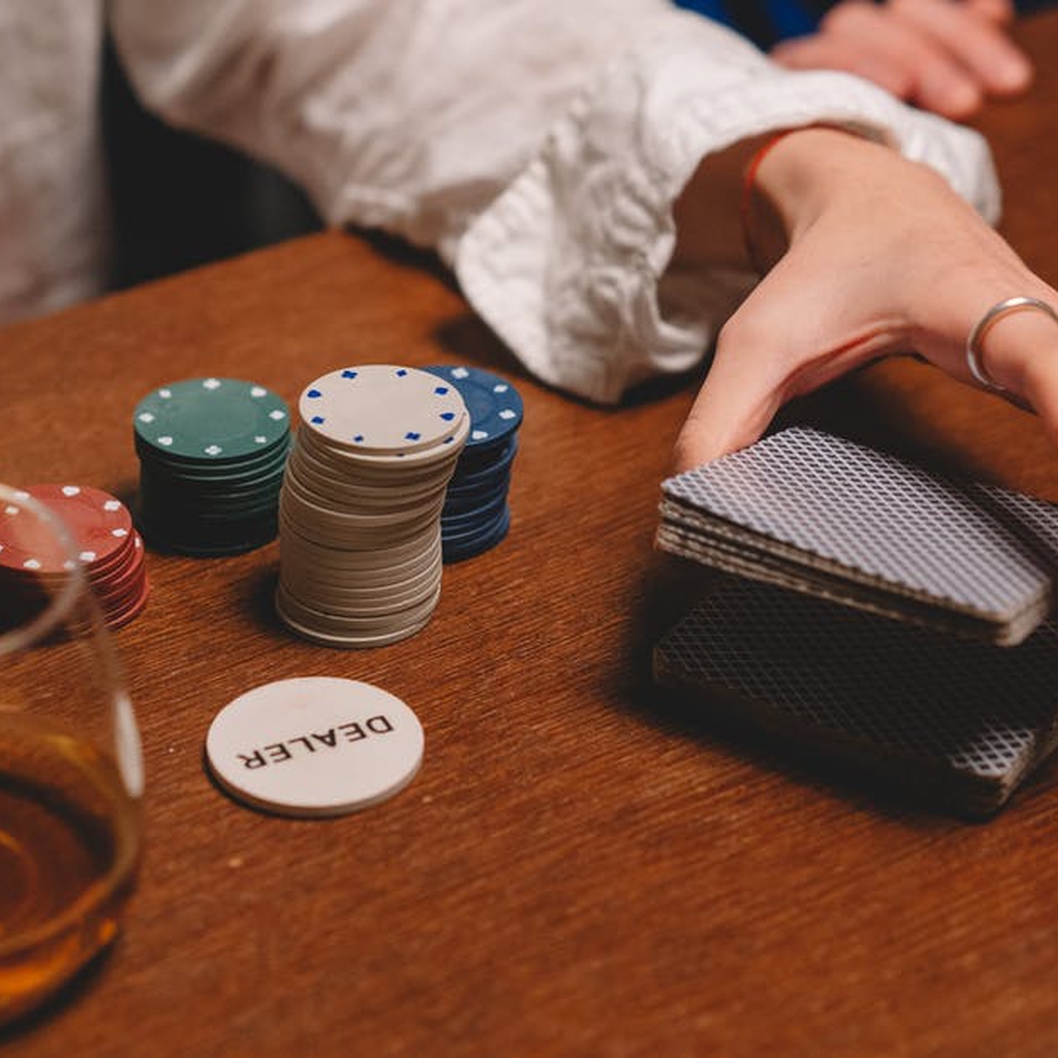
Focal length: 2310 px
camera range to the red string bracelet at (751,198) (centimetres) ... 65.7
